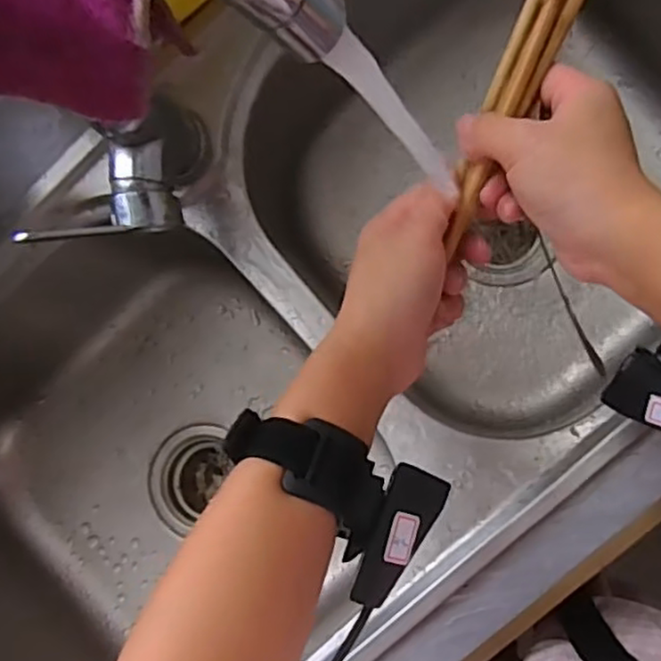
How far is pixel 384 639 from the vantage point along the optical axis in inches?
16.99

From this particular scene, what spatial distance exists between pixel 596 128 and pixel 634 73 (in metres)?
0.335

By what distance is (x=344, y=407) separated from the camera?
1.031ft

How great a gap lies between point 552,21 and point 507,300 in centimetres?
28.1

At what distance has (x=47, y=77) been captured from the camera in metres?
0.256

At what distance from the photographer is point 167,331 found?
2.223ft

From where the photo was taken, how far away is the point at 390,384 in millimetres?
331

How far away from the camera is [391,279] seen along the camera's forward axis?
33.4cm

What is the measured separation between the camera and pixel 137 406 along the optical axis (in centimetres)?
68.7

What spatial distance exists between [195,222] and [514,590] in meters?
0.334

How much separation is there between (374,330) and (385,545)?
0.101 meters

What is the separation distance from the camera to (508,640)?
42.0 cm

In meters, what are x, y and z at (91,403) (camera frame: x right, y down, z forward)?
(-0.221, 0.077, 0.679)

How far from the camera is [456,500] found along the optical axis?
0.451 m

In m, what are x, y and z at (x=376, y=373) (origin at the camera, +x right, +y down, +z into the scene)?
(0.024, 0.024, 0.326)

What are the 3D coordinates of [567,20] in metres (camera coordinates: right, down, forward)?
(0.116, -0.142, 0.346)
